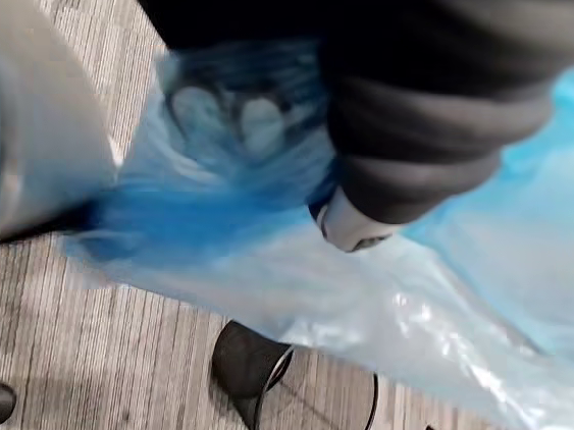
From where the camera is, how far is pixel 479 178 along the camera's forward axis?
6.0 centimetres

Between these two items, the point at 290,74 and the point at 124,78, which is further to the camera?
the point at 124,78

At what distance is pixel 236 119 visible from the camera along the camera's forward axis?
0.294ft

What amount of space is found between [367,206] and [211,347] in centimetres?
66.2

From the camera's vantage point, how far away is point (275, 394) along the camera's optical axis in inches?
24.95

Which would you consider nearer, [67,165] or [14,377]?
[67,165]

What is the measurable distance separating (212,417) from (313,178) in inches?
28.21

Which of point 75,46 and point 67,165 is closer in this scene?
point 67,165

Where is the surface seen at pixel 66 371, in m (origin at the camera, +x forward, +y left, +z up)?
(0.524, 0.359, -0.256)

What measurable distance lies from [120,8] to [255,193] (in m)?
0.658

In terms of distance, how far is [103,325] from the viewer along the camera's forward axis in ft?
1.812

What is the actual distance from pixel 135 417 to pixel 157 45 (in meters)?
0.688

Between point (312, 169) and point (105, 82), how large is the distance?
0.604m

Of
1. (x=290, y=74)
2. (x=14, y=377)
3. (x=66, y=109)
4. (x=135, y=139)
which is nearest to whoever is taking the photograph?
(x=290, y=74)

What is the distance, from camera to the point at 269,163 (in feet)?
0.307

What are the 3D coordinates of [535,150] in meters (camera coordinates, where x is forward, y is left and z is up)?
(0.151, -0.127, 0.033)

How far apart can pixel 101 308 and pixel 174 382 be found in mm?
202

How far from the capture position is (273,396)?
63.0 centimetres

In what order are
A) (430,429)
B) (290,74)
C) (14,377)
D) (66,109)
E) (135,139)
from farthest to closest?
(430,429)
(14,377)
(66,109)
(135,139)
(290,74)

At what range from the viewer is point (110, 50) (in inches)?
22.11

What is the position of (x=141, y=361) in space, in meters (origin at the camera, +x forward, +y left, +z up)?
(0.581, 0.266, -0.268)

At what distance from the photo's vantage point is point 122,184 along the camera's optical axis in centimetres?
14.3

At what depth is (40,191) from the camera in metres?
0.150
